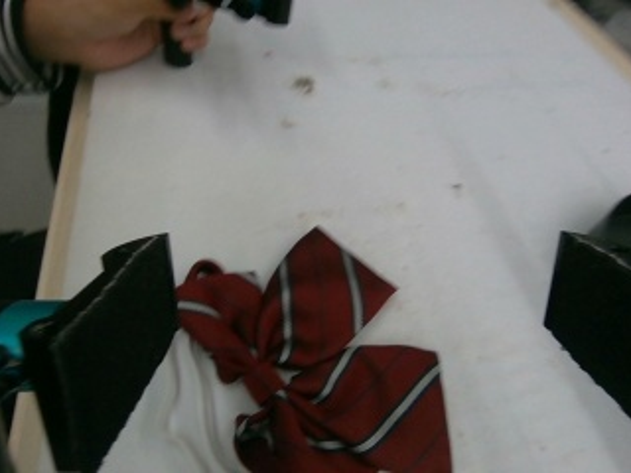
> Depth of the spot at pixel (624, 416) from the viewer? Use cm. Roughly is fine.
It's about 23cm away.
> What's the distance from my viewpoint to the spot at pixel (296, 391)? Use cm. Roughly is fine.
The spot at pixel (296, 391) sits about 21cm away.
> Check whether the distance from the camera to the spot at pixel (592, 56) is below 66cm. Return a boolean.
true
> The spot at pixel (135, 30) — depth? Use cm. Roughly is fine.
Roughly 34cm.
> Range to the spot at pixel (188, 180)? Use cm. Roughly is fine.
Roughly 29cm from the viewpoint.
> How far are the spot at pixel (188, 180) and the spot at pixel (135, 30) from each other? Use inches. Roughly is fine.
That's roughly 6in.
